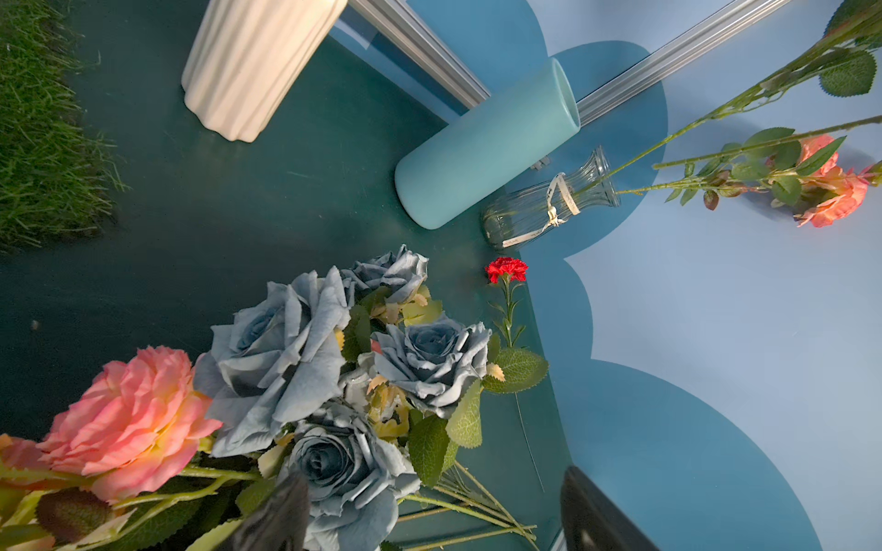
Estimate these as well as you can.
Trimming one side off the image so that the pink bloom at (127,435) is cut out, which side goes, the left or right?
Answer: left
To bring the pink bloom into the middle of the view after focusing on the blue vase, should I tell the operator to pan right or left?
Answer: left
If the photo is rotated 90 degrees clockwise, which ends up farther right: the blue vase or the pink bloom?
Answer: the blue vase
Reading the picture as a north-up map, is the blue vase further south than the red carnation?
Answer: no
